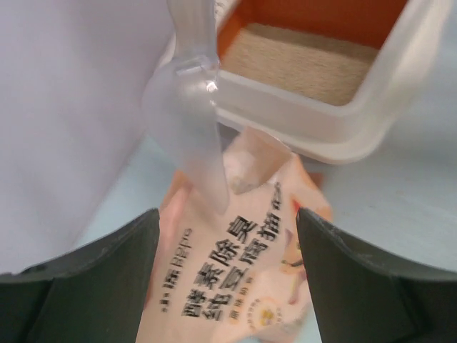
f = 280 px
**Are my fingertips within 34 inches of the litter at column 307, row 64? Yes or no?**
Yes.

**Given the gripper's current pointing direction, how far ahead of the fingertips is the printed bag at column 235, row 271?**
0.6 inches.

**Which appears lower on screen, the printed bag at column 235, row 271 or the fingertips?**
The printed bag at column 235, row 271.

